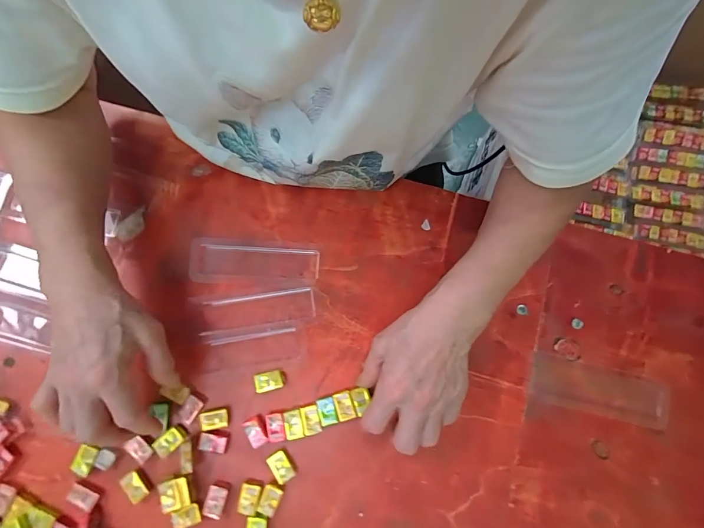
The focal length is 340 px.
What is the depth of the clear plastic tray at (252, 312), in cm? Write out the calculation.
Edge pixels: (190, 320), (314, 301)
Real size ≈ 12.8 cm
Size in pixels = √((314 - 190)² + (320 - 301)²) = 125 px
Distance from the camera = focal length × real size / size in pixels = 340 × 12.8 / 125 = 34.8 cm
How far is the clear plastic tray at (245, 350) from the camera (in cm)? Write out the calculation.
Edge pixels: (203, 354), (303, 339)
Real size ≈ 10.2 cm
Size in pixels = √((303 - 203)² + (354 - 339)²) = 101 px
Distance from the camera = focal length × real size / size in pixels = 340 × 10.2 / 101 = 34.3 cm
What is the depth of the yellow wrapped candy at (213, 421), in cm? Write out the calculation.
Edge pixels: (198, 421), (229, 417)
Real size ≈ 2.9 cm
Size in pixels = √((229 - 198)² + (421 - 417)²) = 31 px
Distance from the camera = focal length × real size / size in pixels = 340 × 2.9 / 31 = 31.8 cm
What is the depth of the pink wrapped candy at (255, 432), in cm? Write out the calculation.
Edge pixels: (249, 418), (262, 445)
Real size ≈ 2.9 cm
Size in pixels = √((262 - 249)² + (445 - 418)²) = 30 px
Distance from the camera = focal length × real size / size in pixels = 340 × 2.9 / 30 = 32.9 cm
